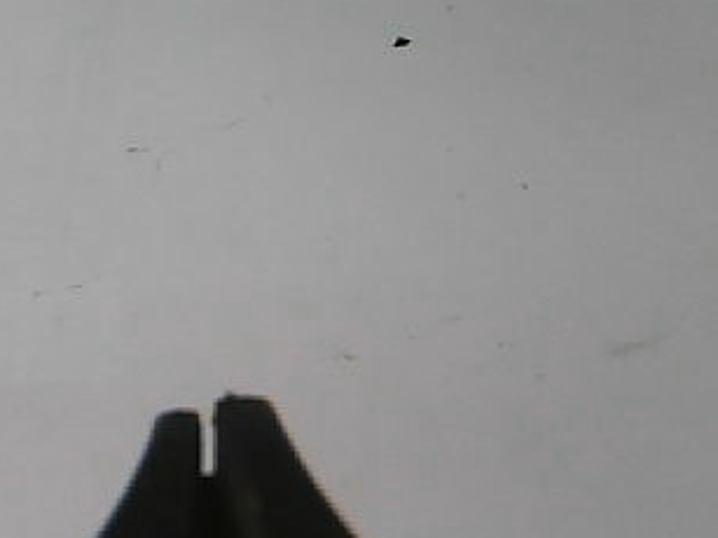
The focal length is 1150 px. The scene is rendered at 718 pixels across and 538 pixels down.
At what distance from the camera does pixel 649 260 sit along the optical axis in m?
0.369

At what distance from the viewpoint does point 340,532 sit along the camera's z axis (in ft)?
0.297

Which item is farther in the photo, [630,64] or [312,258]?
[630,64]

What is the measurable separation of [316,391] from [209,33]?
0.418 feet

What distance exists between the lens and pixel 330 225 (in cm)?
36.2

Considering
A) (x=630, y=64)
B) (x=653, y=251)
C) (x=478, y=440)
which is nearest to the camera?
(x=478, y=440)

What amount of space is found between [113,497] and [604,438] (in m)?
0.141

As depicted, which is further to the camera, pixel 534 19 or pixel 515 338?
pixel 534 19

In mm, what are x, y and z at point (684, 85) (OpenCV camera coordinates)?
(105, -61, 393)

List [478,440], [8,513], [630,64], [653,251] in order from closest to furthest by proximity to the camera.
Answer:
[8,513], [478,440], [653,251], [630,64]

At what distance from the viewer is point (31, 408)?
332mm

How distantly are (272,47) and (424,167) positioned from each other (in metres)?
0.065

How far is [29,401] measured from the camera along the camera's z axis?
332 mm

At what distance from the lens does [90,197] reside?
35.7cm

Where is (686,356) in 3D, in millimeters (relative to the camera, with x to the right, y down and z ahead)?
(95, 25, 359)

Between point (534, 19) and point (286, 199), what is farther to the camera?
point (534, 19)

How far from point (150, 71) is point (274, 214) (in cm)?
6.6

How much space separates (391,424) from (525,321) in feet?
0.171

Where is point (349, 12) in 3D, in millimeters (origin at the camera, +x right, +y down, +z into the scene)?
(-3, -87, 390)

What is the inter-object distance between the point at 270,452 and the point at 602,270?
0.907 ft

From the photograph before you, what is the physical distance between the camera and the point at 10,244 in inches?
13.72

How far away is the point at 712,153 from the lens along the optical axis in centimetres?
38.5

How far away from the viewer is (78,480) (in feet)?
1.070
